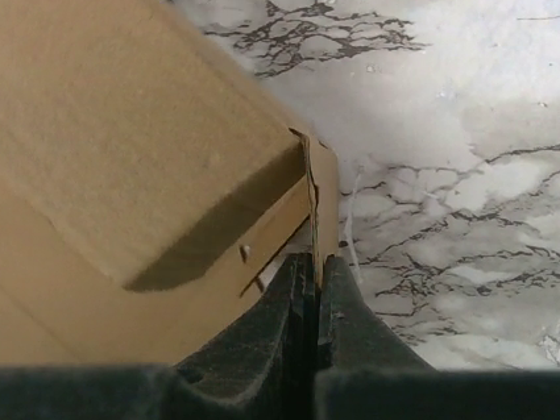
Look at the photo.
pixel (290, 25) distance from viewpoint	8 in
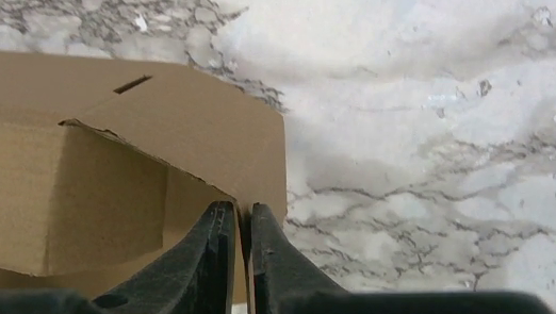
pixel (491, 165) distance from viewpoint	10 in
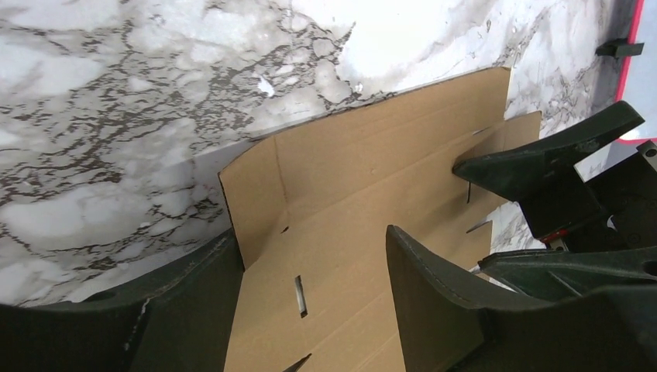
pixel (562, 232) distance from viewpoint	10 in
